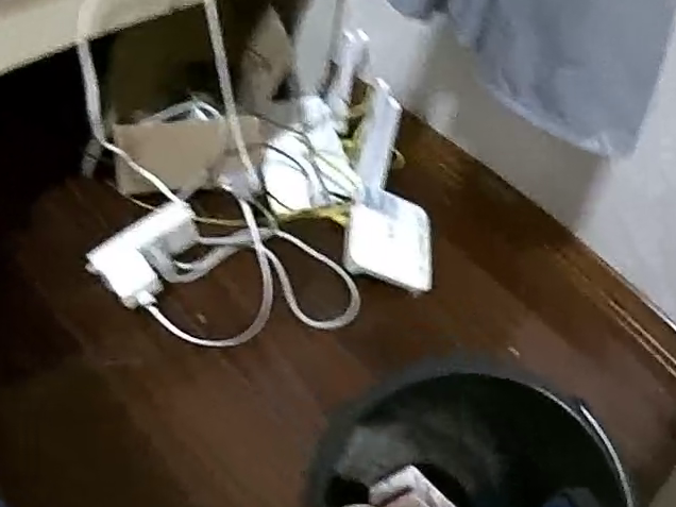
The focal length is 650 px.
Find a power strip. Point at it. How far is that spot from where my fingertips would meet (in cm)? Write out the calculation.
Where the fingertips would meet: pixel (264, 479), depth ≈ 13.1 cm
Power strip: pixel (140, 257), depth ≈ 75.2 cm
Forward = object depth − fingertip depth = 75.2 − 13.1 = 62.1 cm
Right of the fingertips ≈ -14.6 cm
Down from the fingertips ≈ -9.6 cm
Straight-line distance = √(forward² + right² + down²) = √(62.1² + (-14.6)² + (-9.6)²) = 64.5 cm
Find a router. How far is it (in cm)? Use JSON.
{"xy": [392, 243], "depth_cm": 81.4}
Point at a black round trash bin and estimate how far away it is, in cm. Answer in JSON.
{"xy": [591, 437], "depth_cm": 43.2}
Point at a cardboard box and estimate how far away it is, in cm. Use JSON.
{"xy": [167, 139], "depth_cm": 81.9}
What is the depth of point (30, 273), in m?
0.79
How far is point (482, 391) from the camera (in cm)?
48.0
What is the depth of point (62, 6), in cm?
60.9
